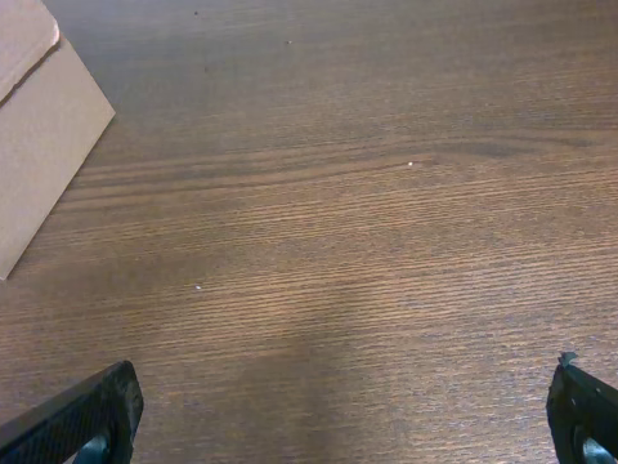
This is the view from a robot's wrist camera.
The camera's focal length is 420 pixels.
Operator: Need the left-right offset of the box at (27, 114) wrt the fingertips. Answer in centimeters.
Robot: Left 17.7 centimeters
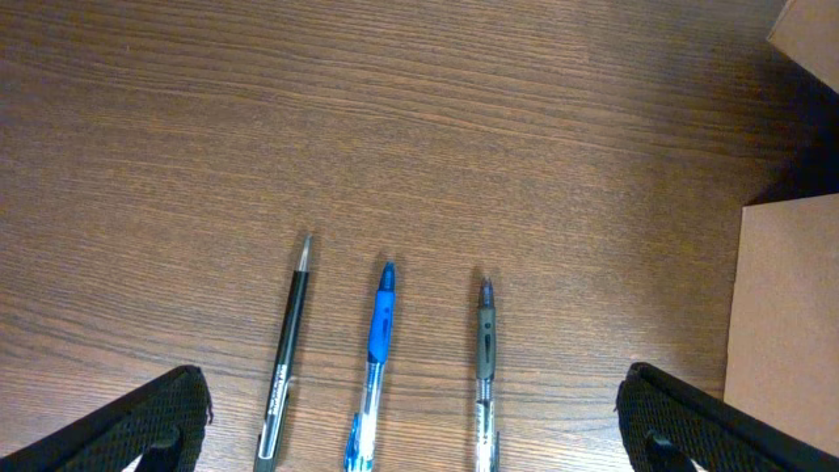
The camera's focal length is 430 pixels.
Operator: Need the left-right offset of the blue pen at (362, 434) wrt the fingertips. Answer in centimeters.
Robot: Left 3.3 centimeters
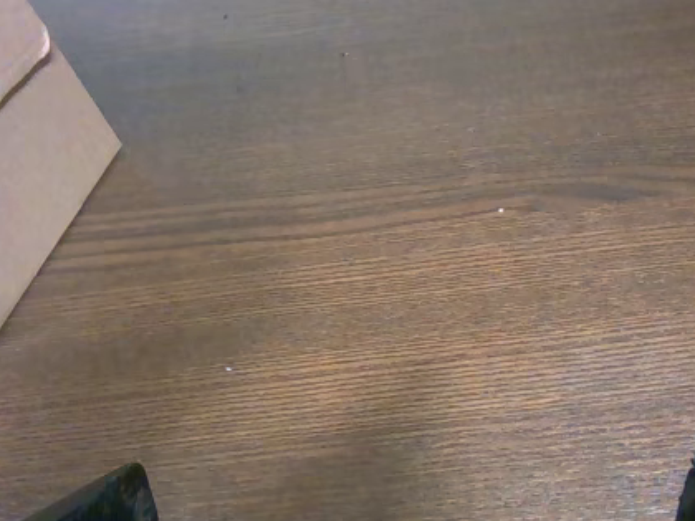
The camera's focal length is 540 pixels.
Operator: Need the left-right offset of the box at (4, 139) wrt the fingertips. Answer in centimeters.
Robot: Left 17.6 centimeters
